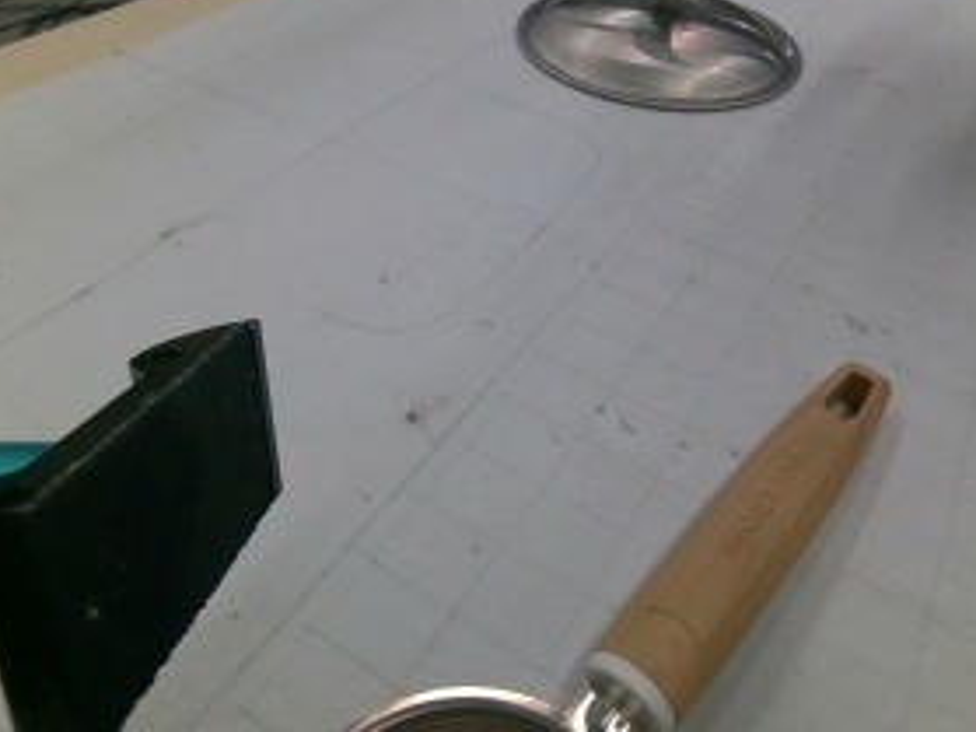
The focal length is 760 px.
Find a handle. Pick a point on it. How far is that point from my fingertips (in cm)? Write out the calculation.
Where the fingertips would meet: pixel (624, 362), depth ≈ 11.4 cm
Handle: pixel (680, 628), depth ≈ 15.1 cm
Forward = object depth − fingertip depth = 15.1 − 11.4 = 3.7 cm
Right of the fingertips ≈ 1.4 cm
Down from the fingertips ≈ 5.6 cm
Total distance = √(forward² + right² + down²) = √(3.7² + 1.4² + 5.6²) = 6.9 cm
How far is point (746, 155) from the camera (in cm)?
32.2
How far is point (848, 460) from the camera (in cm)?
19.5
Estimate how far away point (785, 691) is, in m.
0.163
